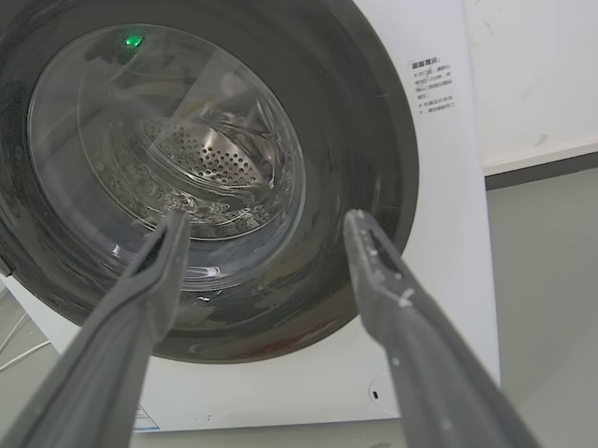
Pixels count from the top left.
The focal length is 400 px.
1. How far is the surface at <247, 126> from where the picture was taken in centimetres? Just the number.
40
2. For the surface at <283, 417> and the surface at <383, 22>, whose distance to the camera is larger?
surface at <283, 417>
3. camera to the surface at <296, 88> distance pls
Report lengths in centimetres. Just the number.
33
